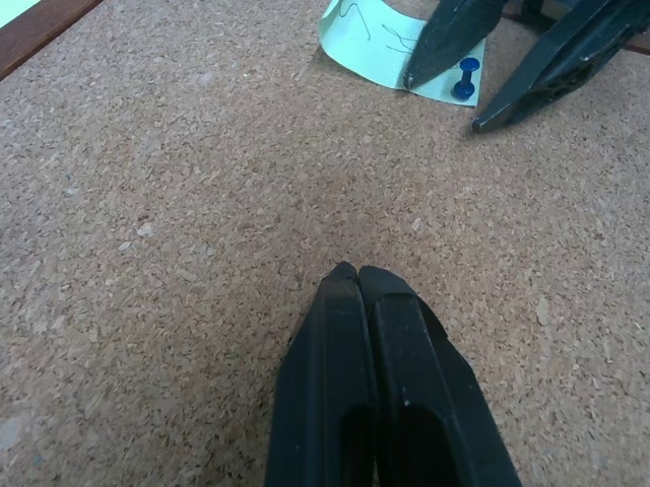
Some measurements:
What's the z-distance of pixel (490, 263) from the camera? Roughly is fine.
4 inches
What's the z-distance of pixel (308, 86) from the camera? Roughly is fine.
6 inches
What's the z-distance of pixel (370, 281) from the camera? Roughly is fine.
4 inches
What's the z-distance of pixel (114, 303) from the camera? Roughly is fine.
4 inches
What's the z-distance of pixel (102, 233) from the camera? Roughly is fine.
4 inches
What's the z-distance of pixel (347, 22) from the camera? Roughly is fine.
6 inches
